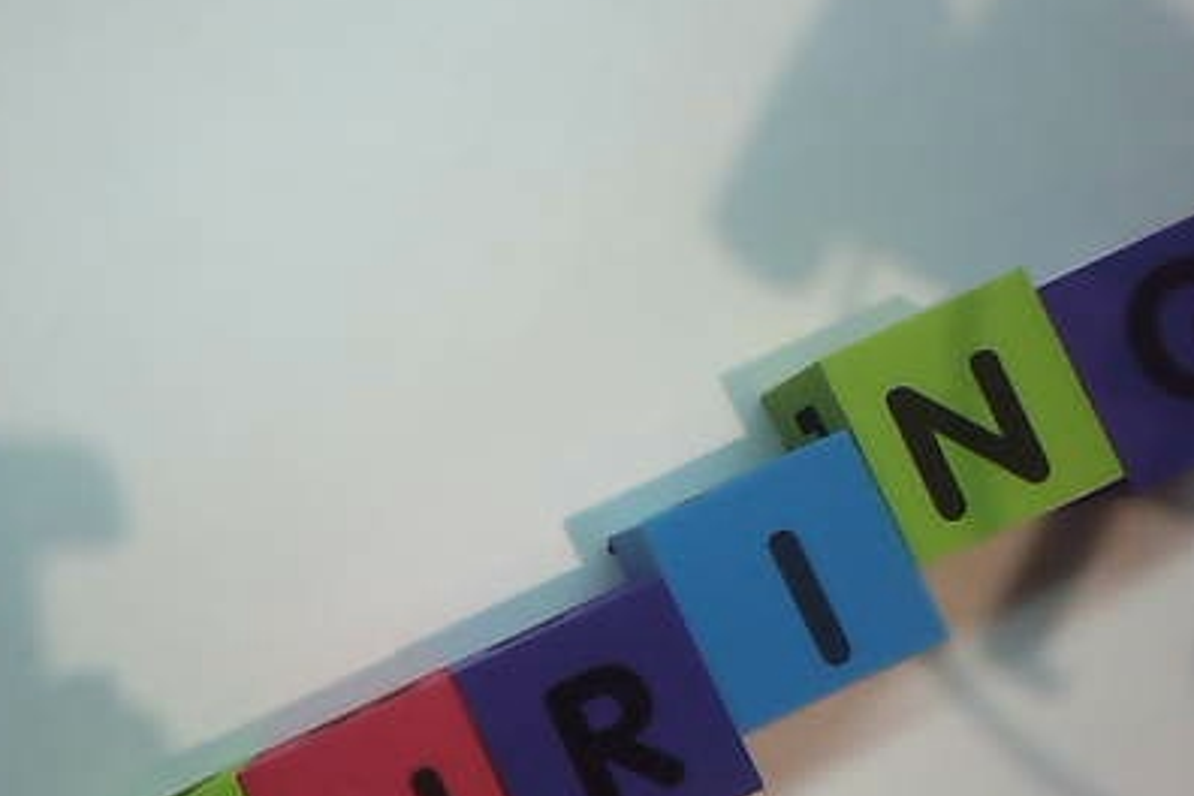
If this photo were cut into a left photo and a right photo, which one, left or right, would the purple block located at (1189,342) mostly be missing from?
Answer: left
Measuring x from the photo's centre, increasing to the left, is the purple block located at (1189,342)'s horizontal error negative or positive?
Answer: negative
